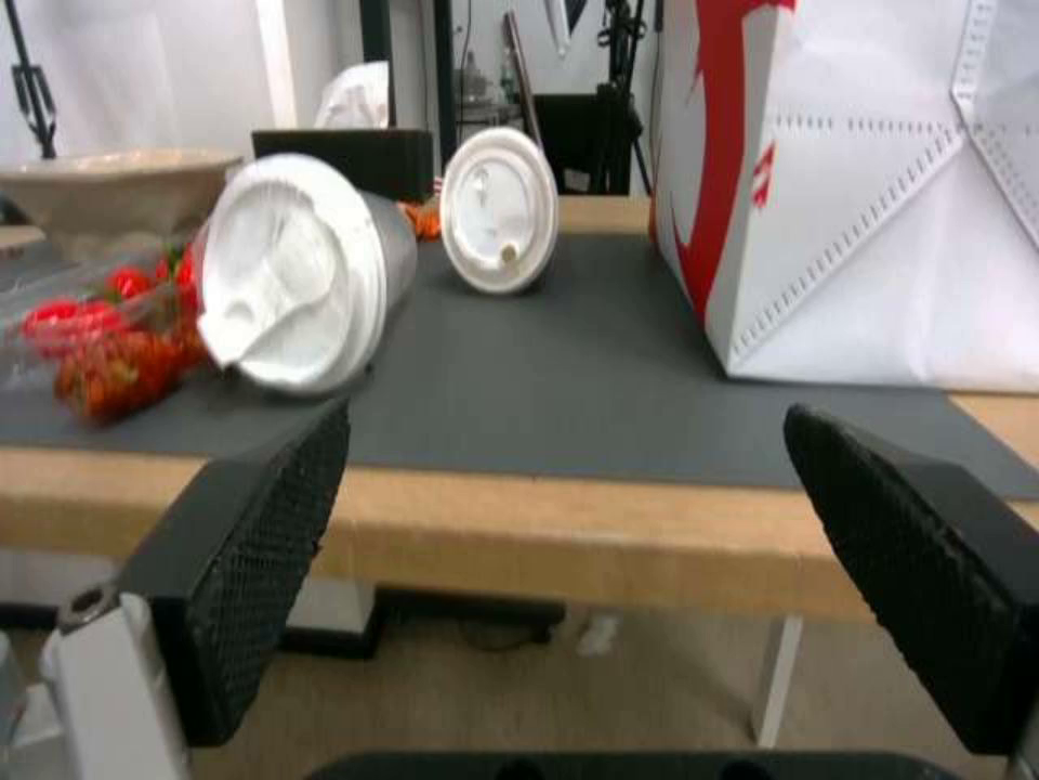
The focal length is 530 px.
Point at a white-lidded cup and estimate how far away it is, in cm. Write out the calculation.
Location: (499, 198)
Edge pixels: (441, 211), (557, 211)
Size in pixels = 557 − 441 = 116 px
Real size ≈ 8.9 cm
Distance from the camera = focal length × real size ÷ size in pixels = 530 × 8.9 ÷ 116 = 40.7 cm
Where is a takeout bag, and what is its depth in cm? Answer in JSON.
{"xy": [845, 220], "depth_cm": 24.6}
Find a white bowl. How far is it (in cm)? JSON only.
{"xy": [95, 204], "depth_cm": 46.8}
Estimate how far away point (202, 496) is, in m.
0.09
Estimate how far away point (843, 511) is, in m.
0.10
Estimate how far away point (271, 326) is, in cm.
25.1
